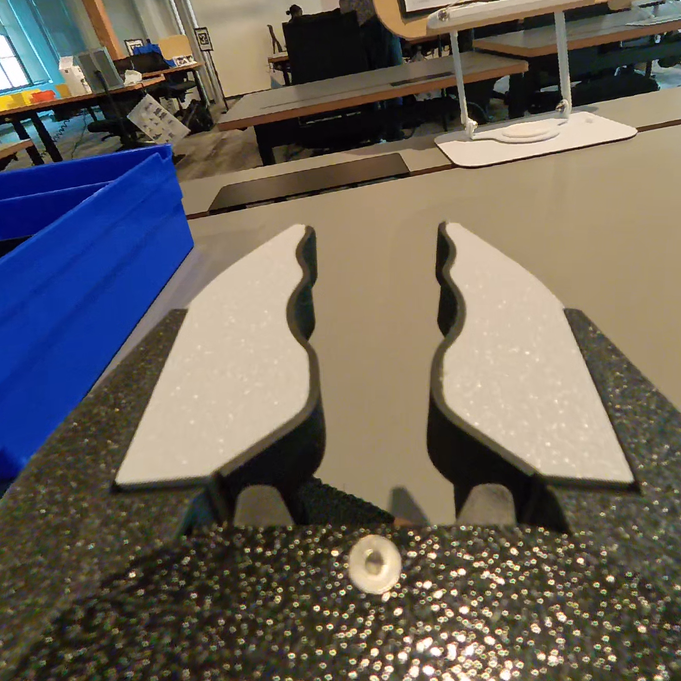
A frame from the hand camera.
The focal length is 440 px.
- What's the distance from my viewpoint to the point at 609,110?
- Somewhere near 55.7 centimeters.
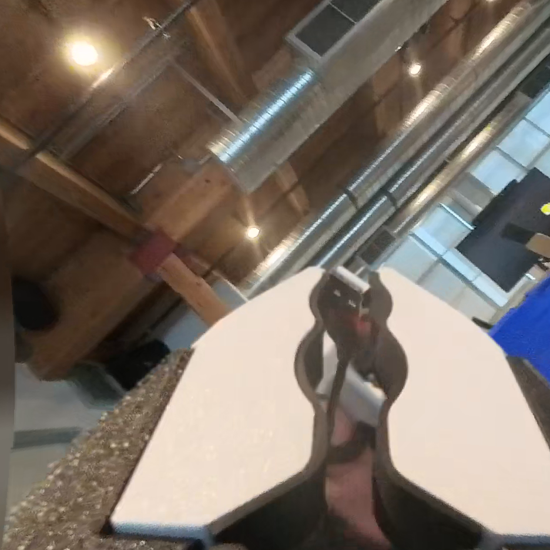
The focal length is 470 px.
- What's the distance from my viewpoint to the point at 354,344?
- Somewhere near 15.3 centimeters.
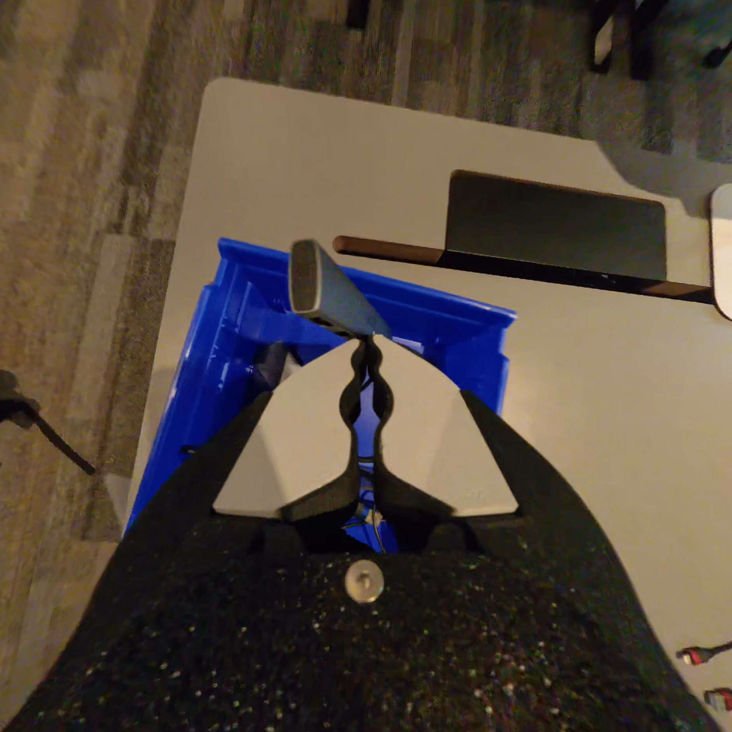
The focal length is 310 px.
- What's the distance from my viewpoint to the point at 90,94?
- Somewhere near 115.5 centimeters.
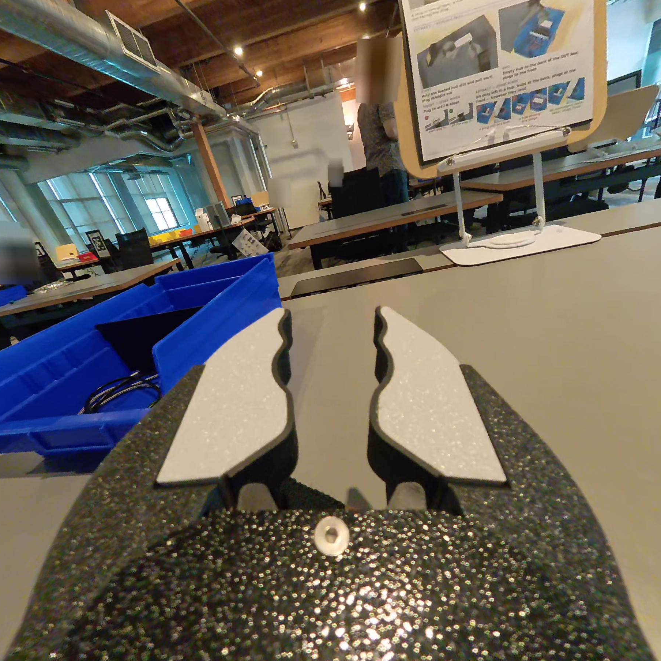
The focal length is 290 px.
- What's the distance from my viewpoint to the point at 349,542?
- Somewhere near 4.9 centimeters.
